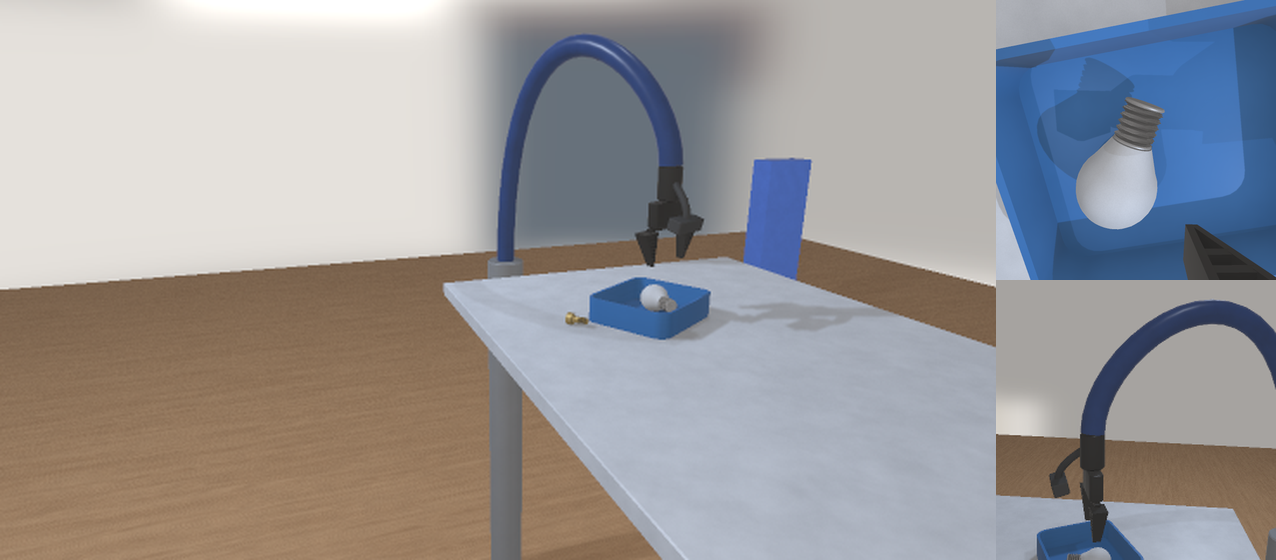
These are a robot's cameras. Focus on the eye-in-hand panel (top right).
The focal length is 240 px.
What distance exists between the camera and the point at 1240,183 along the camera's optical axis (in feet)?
0.59

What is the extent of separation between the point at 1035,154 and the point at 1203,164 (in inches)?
4.98

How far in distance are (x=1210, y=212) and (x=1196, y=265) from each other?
0.430ft

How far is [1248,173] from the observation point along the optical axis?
0.18 metres

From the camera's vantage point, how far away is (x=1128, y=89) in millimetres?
167

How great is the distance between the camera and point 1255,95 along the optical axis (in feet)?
0.54

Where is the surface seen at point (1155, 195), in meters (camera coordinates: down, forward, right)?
(0.035, 0.147, 0.012)

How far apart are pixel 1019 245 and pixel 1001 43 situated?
13.5 cm

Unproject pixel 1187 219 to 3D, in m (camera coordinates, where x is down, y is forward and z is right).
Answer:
(0.064, 0.190, 0.042)

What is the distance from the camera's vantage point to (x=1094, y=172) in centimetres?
13.6

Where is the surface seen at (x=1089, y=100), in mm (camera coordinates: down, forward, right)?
(-28, 170, -33)

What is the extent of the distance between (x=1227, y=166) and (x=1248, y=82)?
63mm

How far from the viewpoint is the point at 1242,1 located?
0.367 ft

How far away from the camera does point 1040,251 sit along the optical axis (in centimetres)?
16.3

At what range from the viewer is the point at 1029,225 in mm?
155

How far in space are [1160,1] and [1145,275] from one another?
0.19 m

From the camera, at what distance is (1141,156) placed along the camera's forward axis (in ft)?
0.45
